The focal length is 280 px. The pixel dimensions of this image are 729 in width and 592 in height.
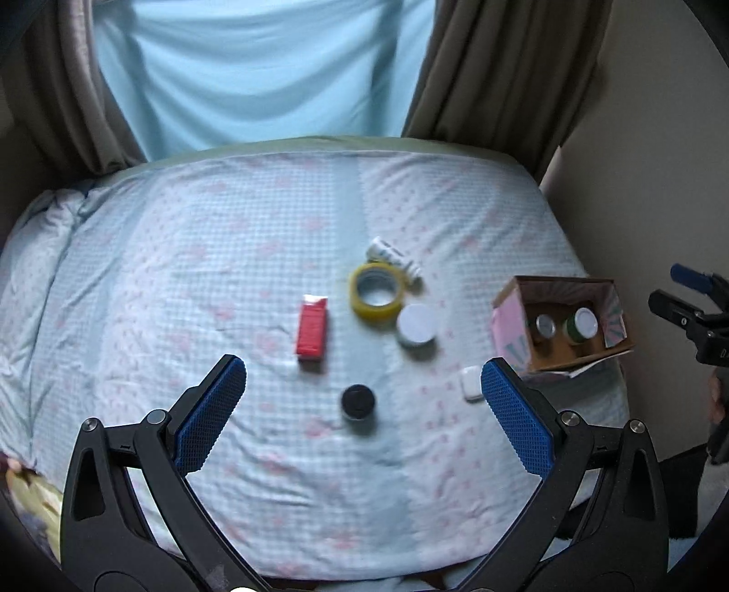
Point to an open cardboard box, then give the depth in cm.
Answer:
[508,328], 45.4 cm

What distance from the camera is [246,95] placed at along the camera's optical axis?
785mm

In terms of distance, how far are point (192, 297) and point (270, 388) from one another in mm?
245

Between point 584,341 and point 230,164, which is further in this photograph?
point 230,164

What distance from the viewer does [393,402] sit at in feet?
1.405

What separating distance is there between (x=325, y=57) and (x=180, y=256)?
2.551 feet

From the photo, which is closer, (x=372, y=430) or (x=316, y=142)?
(x=372, y=430)

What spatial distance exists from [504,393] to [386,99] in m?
1.085

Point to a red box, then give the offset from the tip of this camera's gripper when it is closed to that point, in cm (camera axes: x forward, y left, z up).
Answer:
(312, 335), offset (30.9, 8.2, -5.2)

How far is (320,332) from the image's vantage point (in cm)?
44.4

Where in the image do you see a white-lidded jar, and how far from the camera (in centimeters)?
(416,324), 46.5 centimeters

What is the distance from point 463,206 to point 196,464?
0.720 m

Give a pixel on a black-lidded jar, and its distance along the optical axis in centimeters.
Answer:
(359, 402), 38.6 centimeters

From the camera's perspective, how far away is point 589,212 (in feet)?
2.338

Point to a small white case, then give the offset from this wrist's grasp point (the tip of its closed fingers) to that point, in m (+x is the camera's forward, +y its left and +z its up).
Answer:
[472, 384], offset (0.308, -0.187, -0.143)

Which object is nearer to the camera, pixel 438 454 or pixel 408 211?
pixel 438 454

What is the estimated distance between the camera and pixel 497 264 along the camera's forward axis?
0.584 metres

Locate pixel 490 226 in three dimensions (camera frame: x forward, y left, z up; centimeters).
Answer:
(64.1, -31.2, 13.6)

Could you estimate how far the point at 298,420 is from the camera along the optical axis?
0.398 meters

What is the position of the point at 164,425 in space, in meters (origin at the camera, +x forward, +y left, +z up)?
(0.060, 0.060, -0.043)

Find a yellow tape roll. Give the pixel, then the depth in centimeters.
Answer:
(377, 292), 53.3 centimeters

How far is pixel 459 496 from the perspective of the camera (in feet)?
1.111

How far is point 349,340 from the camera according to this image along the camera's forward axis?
0.479m
